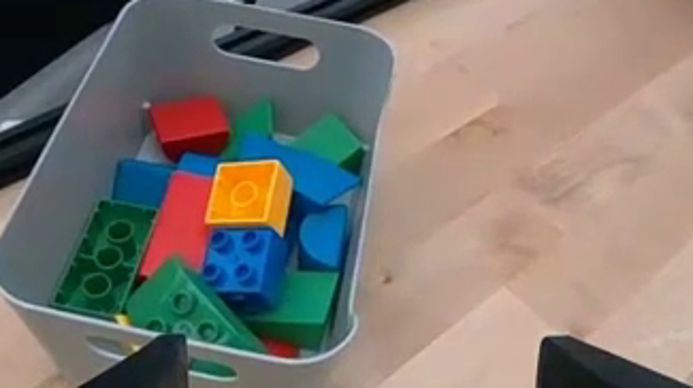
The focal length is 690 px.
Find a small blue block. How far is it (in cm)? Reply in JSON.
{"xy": [248, 252], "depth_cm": 31.2}
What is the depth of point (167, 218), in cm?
33.4
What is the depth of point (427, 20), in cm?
49.4
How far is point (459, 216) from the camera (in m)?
0.393
